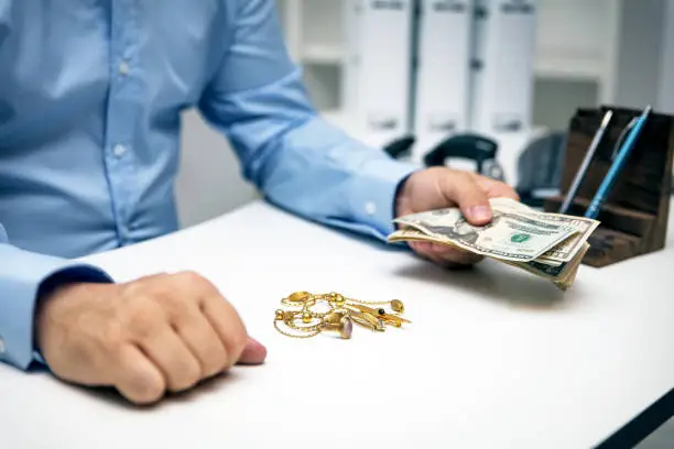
camera range to the shirt cuff @ (x=376, y=196): 113.2 centimeters
camera range gap the desk organizer @ (x=630, y=189) over the gold jewelry pile @ (x=335, y=314): 19.2 centimeters
direct distance the blue pen @ (x=616, y=167)–the gold jewelry pile @ (x=335, y=314): 32.3 centimeters
